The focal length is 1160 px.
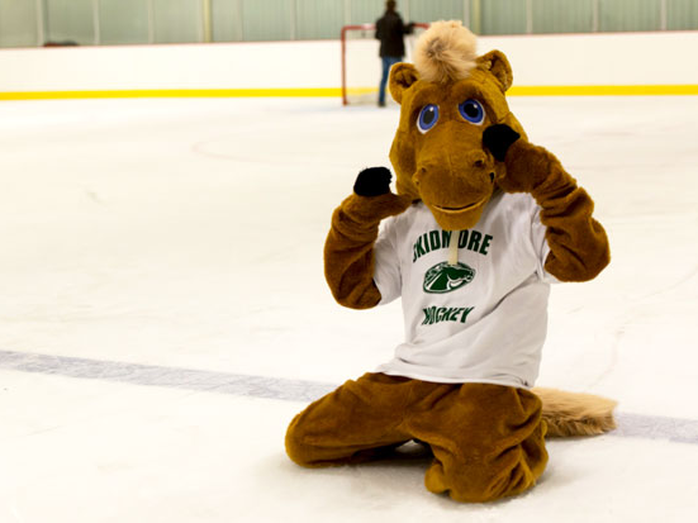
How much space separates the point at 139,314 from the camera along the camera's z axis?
4079 mm

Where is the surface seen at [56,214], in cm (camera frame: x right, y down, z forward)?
(-171, -27, 682)

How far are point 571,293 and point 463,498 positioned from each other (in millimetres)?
2132

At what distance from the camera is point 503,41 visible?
61.7 ft

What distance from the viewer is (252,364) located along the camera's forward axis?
11.0ft

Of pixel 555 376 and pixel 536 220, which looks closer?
pixel 536 220

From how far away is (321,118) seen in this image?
1487 centimetres

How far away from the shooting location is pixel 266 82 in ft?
65.6

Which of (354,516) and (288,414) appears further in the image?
(288,414)

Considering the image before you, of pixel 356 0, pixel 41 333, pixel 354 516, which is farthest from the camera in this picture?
pixel 356 0

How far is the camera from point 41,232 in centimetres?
616

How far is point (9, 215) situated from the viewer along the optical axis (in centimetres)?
682

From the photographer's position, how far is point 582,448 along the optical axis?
8.31ft

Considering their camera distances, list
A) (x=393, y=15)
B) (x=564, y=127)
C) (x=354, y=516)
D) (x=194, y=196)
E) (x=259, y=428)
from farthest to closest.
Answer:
(x=393, y=15) → (x=564, y=127) → (x=194, y=196) → (x=259, y=428) → (x=354, y=516)

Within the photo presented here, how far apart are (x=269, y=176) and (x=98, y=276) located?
12.0ft

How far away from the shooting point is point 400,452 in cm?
255

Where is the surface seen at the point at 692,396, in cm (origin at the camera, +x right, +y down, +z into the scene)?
(85, 34, 289)

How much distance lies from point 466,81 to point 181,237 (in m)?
3.61

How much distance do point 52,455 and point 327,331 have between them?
1334 millimetres

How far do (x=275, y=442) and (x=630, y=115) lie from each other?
1147 cm

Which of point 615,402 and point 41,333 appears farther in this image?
point 41,333

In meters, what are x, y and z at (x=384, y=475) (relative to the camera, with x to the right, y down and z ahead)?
(0.07, 0.44, 2.40)

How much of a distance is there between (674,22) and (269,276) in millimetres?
14886
